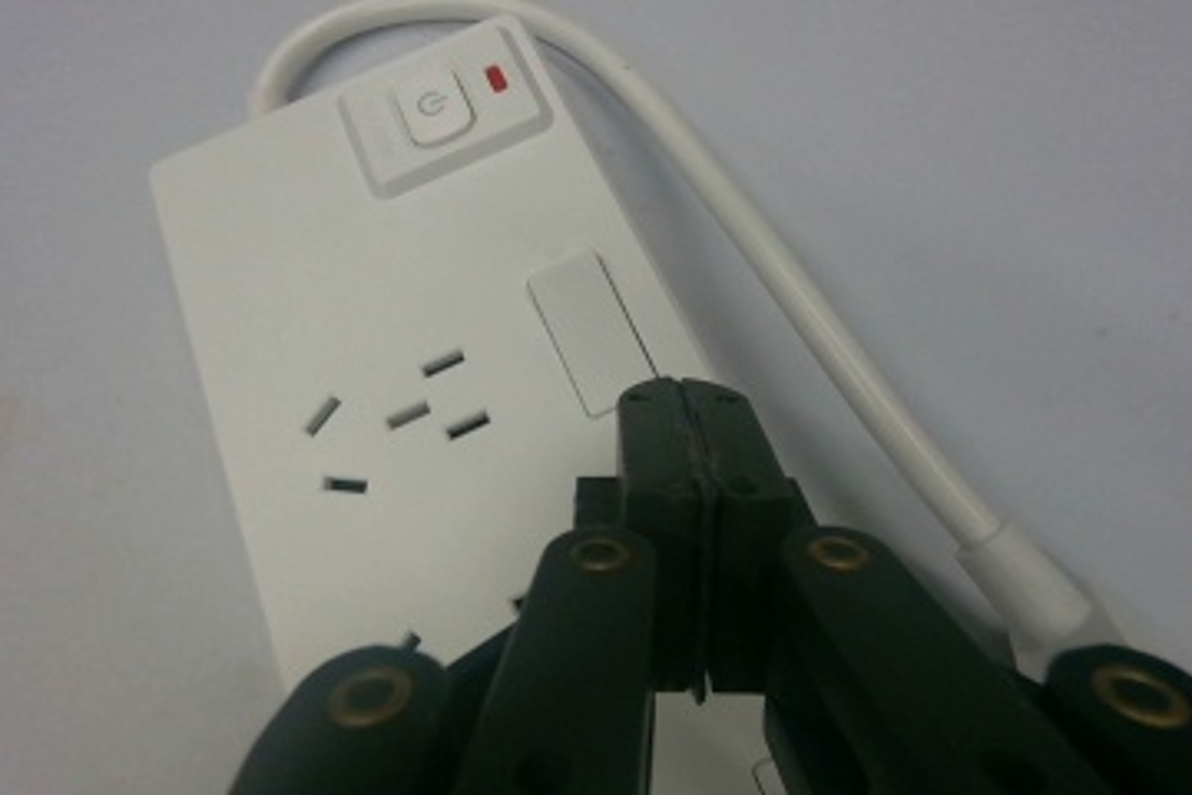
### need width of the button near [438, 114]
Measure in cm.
around 1.3cm

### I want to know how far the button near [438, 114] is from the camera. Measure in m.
around 0.142m

